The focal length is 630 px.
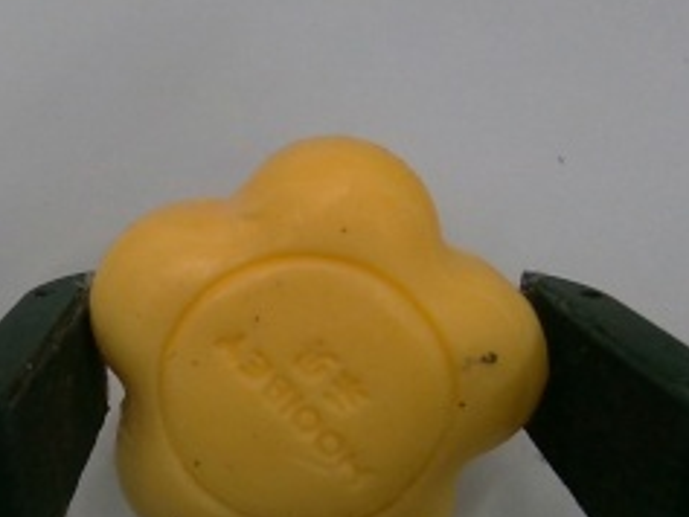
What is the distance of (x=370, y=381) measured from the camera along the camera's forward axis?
7.1 cm

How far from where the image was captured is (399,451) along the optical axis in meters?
0.072

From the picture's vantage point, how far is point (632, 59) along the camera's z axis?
16.6 cm

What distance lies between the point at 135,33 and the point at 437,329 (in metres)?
0.123

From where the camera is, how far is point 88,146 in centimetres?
14.1

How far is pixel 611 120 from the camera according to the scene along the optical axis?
0.517 ft

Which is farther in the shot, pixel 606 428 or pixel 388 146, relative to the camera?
pixel 388 146

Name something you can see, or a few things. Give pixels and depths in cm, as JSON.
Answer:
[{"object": "yellow flower-shaped soap", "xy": [321, 358], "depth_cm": 7.1}]

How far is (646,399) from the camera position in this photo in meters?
0.074

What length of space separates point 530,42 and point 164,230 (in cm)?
12.3

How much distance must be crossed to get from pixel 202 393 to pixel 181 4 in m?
0.126

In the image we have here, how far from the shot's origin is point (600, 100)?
0.160m

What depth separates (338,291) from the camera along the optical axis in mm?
71

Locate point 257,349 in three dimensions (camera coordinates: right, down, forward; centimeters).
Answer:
(-1.0, 1.0, 7.0)

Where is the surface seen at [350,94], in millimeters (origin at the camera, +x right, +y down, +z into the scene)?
(1, -39, 154)

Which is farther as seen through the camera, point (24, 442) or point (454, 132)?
point (454, 132)

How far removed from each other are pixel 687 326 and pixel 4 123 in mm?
156
